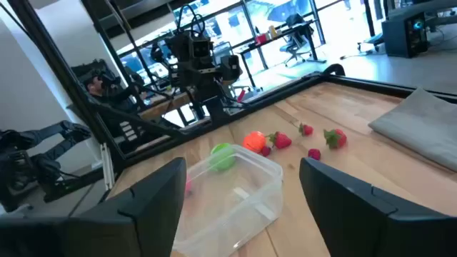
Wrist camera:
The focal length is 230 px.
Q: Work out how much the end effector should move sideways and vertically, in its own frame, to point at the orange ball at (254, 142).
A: Right: 4.7 cm and down: 15.0 cm.
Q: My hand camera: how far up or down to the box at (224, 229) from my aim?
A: Down: 14.9 cm.
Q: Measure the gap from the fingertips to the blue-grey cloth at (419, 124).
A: About 38.0 cm.
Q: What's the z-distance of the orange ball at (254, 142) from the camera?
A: About 50.3 cm.
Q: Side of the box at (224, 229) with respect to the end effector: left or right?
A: Left.
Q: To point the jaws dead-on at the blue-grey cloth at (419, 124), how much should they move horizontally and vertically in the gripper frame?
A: Right: 28.6 cm and down: 6.5 cm.
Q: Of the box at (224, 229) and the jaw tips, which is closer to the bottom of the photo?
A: The box at (224, 229).
